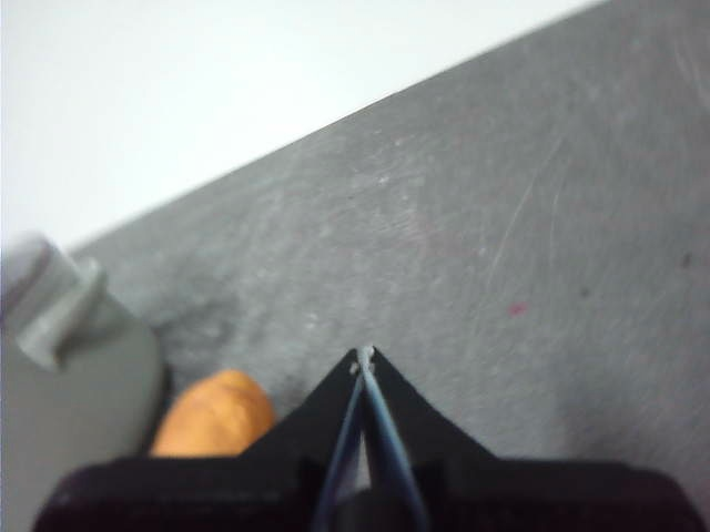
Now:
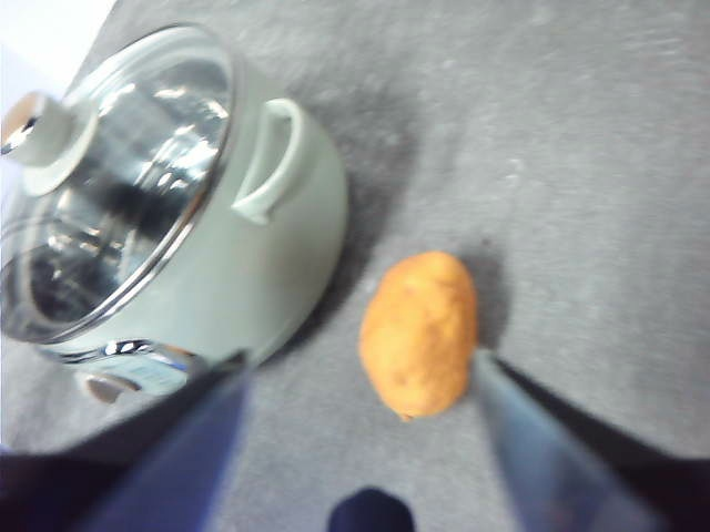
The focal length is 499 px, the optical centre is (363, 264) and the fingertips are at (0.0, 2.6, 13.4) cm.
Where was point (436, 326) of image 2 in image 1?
[220, 422]
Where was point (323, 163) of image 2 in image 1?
[131, 337]
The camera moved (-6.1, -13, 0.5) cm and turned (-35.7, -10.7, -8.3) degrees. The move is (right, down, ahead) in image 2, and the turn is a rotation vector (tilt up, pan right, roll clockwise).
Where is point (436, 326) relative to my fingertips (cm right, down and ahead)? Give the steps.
In image 1: (220, 422)
Lens distortion: small
With the camera's turn undone = (220, 422) rotated by (35.7, 10.7, 8.3) degrees = (320, 85)
Disparity in y = 85 − 326 = -241 px
Pixels from centre = 85 − 264 = -179 px
Depth = (focal length × move down − pixels from centre × move ahead) / disparity = (499 × (-13) − (-179) × 0.5) / (-241) = (-6487 − (-89.5)) / (-241) = -6397.5 / (-241) = 26.5 cm
Right of the camera = (x − centre x) × depth / focal length = (436 − 363) × 26.5 / 499 = 3.9 cm
Down from the camera = (y − centre y) × depth / focal length = (326 − 264) × 26.5 / 499 = 3.3 cm
From the fingertips = (right, down, depth) − fingertips = (3.9, 3.3, 26.5) − (0.0, 2.6, 13.4) = (3.9, 0.7, 13.1) cm
Would the fingertips close on that exact spot? no
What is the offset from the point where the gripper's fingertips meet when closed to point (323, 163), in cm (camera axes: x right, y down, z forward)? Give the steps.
In image 1: (131, 337)
Lens distortion: small
With the camera's turn undone = (131, 337) rotated by (35.7, 10.7, 8.3) degrees = (232, -20)
Disparity in y = -20 − 163 = -183 px
Pixels from centre = -20 − 264 = -284 px
Depth = (focal length × move down − pixels from centre × move ahead) / disparity = (499 × (-13) − (-284) × 0.5) / (-183) = (-6487 − (-142)) / (-183) = -6345 / (-183) = 34.7 cm
Right of the camera = (x − centre x) × depth / focal length = (323 − 363) × 34.7 / 499 = -2.8 cm
Down from the camera = (y − centre y) × depth / focal length = (163 − 264) × 34.7 / 499 = -7.0 cm
From the fingertips = (right, down, depth) − fingertips = (-2.8, -7.0, 34.7) − (0.0, 2.6, 13.4) = (-2.8, -9.6, 21.3) cm
Would the fingertips close on that exact spot? no
